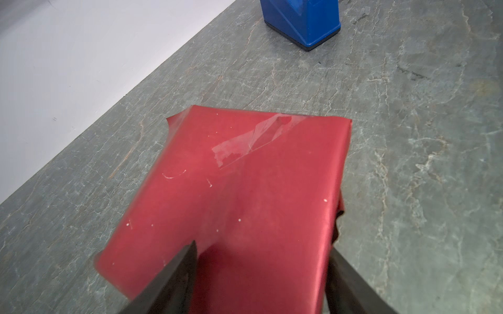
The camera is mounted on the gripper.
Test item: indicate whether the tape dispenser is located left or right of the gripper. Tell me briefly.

Looks like right.

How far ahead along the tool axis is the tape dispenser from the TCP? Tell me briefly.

24.7 cm ahead.

